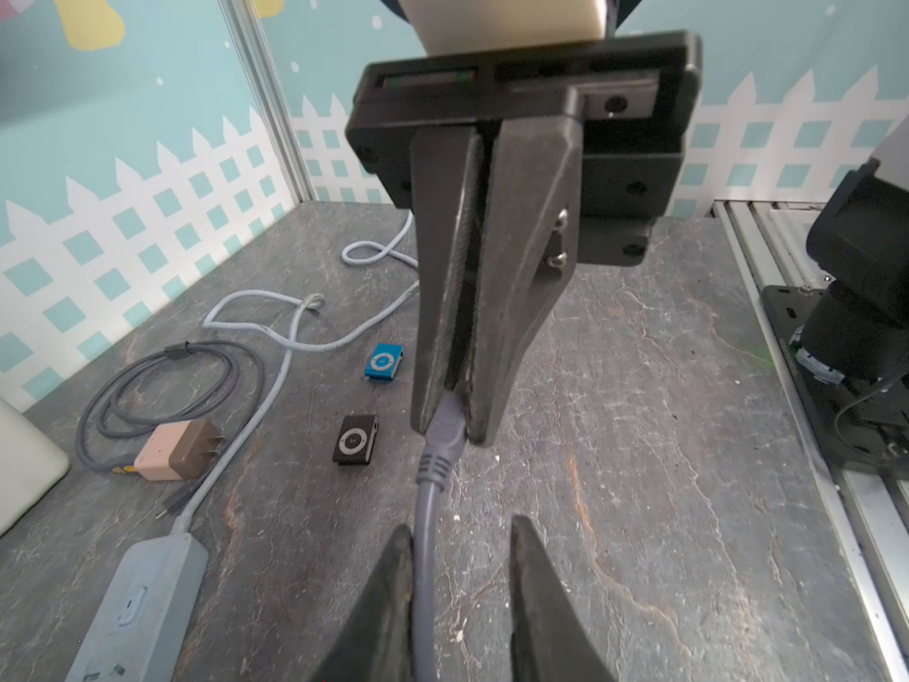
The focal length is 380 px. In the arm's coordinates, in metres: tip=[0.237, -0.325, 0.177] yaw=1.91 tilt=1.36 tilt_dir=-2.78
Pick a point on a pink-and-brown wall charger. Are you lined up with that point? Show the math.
Pink-and-brown wall charger: pixel (176, 452)
Where the gripper would land if lowered vertically: (458, 546)
Error right in the picture ≈ -0.243 m
Error up in the picture ≈ 0.137 m
Picture right, in the arm's axes = (cos(yaw), sin(yaw)) = (cos(1.91), sin(1.91)) = (-0.333, 0.943)
Picture up, in the arm's axes = (-sin(yaw), cos(yaw)) = (-0.943, -0.333)
Move = error right × picture right + error up × picture up = -0.243 × (-0.333, 0.943) + 0.137 × (-0.943, -0.333) = (-0.048, -0.275) m
Goal = tip + move = (0.237, -0.325) + (-0.048, -0.275) = (0.189, -0.600) m
Length of the move = √((-0.048)² + (-0.275)²) = 0.279 m
Lined up (within 0.02 m)? 0.279 ≥ 0.02, so no
